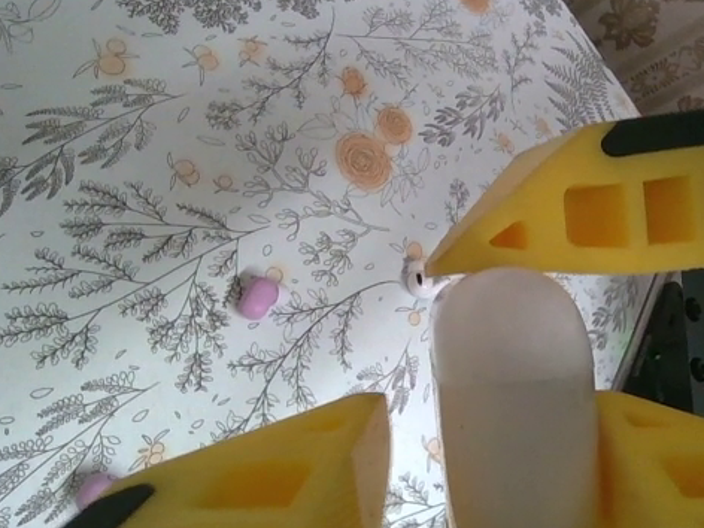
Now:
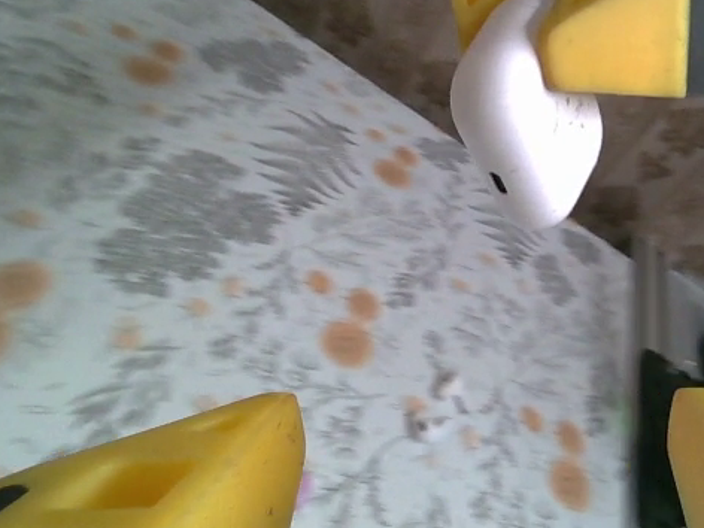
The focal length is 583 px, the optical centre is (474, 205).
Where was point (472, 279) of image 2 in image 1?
[520, 142]
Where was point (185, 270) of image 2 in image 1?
[203, 11]
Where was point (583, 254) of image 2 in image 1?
hidden
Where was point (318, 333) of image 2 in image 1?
[335, 138]
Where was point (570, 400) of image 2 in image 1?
[578, 305]
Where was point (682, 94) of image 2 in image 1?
moved
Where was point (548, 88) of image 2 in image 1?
moved
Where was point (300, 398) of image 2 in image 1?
[294, 202]
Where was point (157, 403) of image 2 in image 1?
[130, 149]
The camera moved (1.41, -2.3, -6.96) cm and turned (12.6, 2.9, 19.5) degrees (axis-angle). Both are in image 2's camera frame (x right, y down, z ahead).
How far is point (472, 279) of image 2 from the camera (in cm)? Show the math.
Same point in image 1: (520, 142)
Lens distortion: small
Corrected for the turn = (520, 142) rotated by (-12.6, -2.9, -19.5) degrees = (489, 262)
Parallax in x = 489 − 472 = 17 px
Pixels from centre = 489 − 474 = 15 px
Depth = (focal length × move right − pixels from centre × move ahead) / parallax = (583 × 1.41 − 15 × (-6.96)) / 17 = (822.03 − (-104.4)) / 17 = 926.43 / 17 = 54.5 cm
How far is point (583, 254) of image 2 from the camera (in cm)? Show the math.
Same point in image 1: hidden, so can't triangulate
Depth ≈ 68.7 cm
